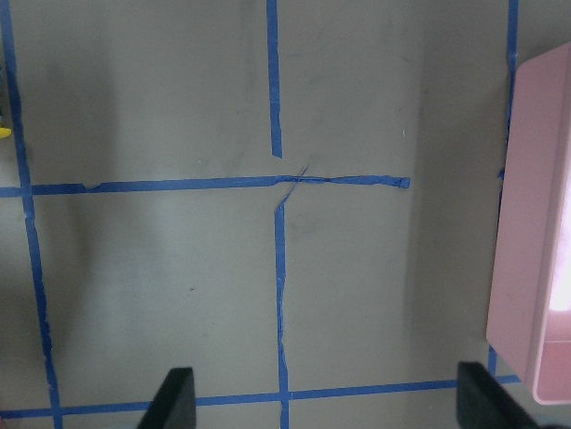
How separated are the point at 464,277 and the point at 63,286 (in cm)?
41.5

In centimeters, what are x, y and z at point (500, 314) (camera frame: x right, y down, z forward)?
(22.1, 10.3, 44.0)

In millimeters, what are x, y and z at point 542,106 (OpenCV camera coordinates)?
(227, -95, 379)

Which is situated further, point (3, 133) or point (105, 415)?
point (105, 415)

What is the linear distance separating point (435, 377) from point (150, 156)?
1.263 ft

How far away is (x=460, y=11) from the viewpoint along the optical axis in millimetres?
413

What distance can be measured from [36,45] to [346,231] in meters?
0.34

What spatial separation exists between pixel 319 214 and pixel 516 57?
0.25 m

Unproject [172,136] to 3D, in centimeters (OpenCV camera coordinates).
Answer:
(-10.8, -7.5, 41.7)

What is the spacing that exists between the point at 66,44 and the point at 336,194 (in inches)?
11.35

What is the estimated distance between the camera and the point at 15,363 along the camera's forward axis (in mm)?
445

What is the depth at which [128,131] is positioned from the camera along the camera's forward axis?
1.356ft

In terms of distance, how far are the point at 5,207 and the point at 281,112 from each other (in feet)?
0.93

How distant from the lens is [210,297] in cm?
44.6

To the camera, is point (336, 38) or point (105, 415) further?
point (105, 415)

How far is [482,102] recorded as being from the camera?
0.43 metres

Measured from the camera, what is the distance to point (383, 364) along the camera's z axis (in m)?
0.47

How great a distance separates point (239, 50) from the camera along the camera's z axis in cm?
40.7

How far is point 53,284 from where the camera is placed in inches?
17.08

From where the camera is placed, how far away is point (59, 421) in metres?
0.46
